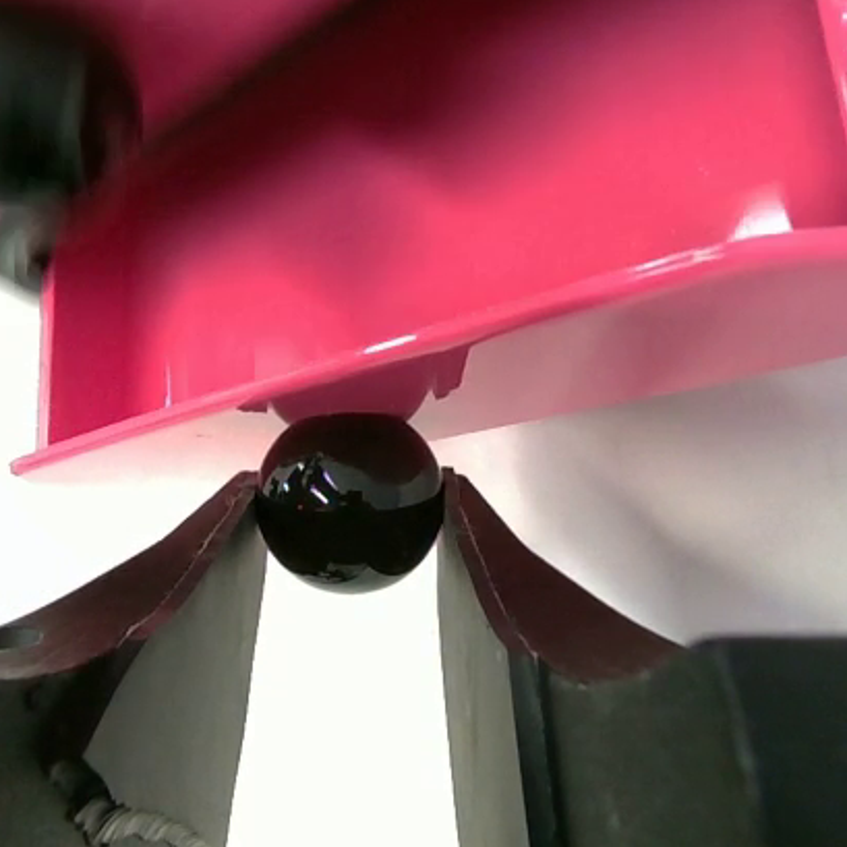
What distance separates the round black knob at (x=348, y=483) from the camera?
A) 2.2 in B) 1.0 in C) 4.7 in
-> C
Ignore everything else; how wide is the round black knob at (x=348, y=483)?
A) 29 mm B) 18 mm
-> A
